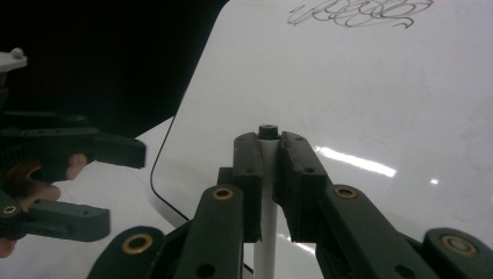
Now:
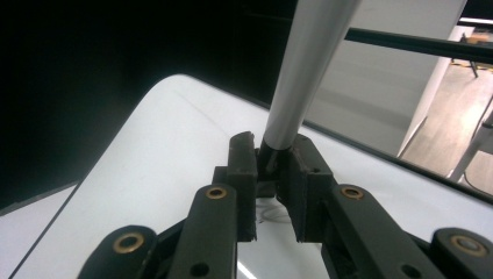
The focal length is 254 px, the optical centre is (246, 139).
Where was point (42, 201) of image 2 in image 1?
[149, 131]
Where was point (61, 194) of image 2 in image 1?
[158, 127]
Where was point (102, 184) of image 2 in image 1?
[210, 59]
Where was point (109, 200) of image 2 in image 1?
[218, 62]
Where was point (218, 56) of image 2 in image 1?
hidden
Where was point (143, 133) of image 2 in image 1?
[225, 29]
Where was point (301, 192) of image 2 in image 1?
on the gripper
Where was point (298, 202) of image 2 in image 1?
on the gripper
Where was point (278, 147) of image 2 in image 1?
on the gripper
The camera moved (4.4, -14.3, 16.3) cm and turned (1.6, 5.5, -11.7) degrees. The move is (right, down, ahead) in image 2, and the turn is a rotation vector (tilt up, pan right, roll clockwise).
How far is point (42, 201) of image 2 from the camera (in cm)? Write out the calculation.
Match in image 1: (149, 131)
Lens distortion: small
With the camera's turn undone = (149, 131) rotated by (-1.6, -5.5, 11.7) degrees = (123, 115)
Disparity in y = 115 − 201 = -86 px
Pixels from centre = 115 − 139 = -24 px
Depth = (focal length × move down − pixels from centre × move ahead) / disparity = (254 × (-14.3) − (-24) × 16.3) / (-86) = (-3632.2 − (-391.2)) / (-86) = -3241 / (-86) = 37.7 cm
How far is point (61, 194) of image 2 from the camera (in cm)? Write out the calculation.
Match in image 1: (158, 127)
Lens distortion: small
With the camera's turn undone = (158, 127) rotated by (-1.6, -5.5, 11.7) degrees = (134, 113)
Disparity in y = 113 − 194 = -81 px
Pixels from centre = 113 − 139 = -26 px
Depth = (focal length × move down − pixels from centre × move ahead) / disparity = (254 × (-14.3) − (-26) × 16.3) / (-81) = (-3632.2 − (-423.8)) / (-81) = -3208.4 / (-81) = 39.6 cm
